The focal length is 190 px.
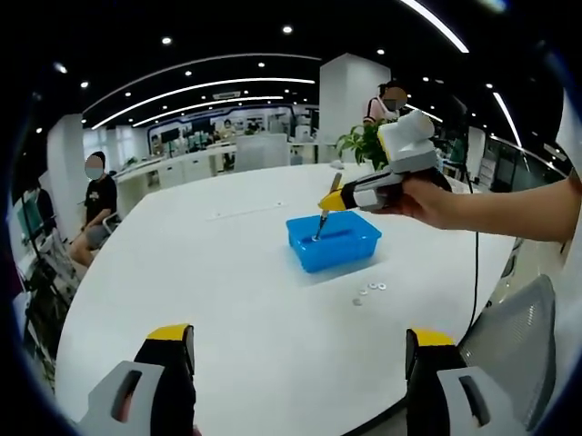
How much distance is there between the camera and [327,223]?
44.1 centimetres

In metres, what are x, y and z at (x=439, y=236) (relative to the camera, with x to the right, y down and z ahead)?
(0.403, 0.009, 0.451)

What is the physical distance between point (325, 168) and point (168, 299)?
40.00 inches

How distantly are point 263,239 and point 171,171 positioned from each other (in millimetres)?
2413

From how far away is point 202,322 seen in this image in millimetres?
249

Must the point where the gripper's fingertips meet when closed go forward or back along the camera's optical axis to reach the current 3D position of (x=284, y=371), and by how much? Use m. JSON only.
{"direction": "forward", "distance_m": 0.079}

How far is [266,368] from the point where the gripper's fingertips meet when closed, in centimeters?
14.6

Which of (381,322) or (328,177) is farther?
(328,177)

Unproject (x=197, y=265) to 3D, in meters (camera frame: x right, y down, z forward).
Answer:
(-0.218, 0.069, 0.363)

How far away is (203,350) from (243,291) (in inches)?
5.00

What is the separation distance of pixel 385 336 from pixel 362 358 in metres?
0.050

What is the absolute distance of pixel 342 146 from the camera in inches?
27.95

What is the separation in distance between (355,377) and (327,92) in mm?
3472

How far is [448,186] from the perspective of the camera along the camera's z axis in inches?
8.18

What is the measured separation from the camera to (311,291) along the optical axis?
31.4cm

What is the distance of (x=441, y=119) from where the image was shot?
11.374 ft

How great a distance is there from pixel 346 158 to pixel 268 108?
3531mm

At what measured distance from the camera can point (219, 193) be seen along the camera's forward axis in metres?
0.733

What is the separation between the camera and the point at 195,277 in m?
0.334

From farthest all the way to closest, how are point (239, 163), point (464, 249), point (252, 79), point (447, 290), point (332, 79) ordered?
1. point (252, 79)
2. point (332, 79)
3. point (239, 163)
4. point (464, 249)
5. point (447, 290)

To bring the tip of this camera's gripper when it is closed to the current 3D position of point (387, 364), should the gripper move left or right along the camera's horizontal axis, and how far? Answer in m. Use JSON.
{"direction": "right", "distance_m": 0.111}

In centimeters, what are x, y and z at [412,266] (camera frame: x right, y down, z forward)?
(23.7, 7.0, 35.4)

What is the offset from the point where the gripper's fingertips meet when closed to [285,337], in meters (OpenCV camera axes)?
(-0.024, 0.086, 0.123)

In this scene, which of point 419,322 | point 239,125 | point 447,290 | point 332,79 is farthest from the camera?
point 239,125

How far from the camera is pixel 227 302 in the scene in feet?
0.942

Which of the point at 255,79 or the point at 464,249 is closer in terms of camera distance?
the point at 464,249

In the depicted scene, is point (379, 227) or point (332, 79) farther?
point (332, 79)
